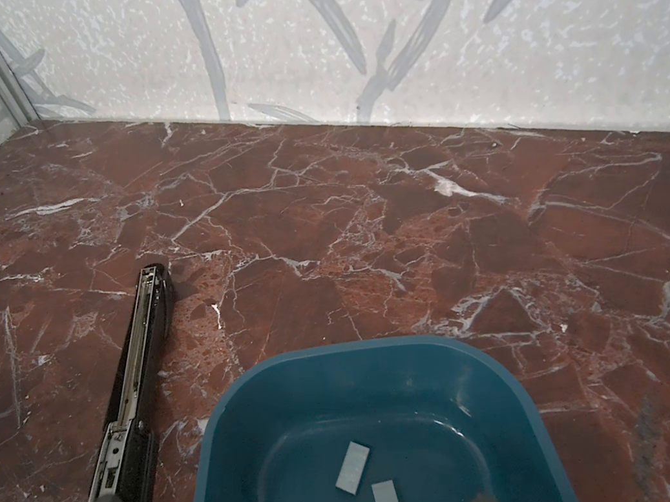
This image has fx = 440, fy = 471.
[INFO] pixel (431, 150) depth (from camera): 48cm
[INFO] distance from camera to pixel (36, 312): 39cm
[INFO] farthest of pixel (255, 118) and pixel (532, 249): Pixel (255, 118)
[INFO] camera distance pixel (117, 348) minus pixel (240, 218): -10cm
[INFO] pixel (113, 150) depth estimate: 58cm
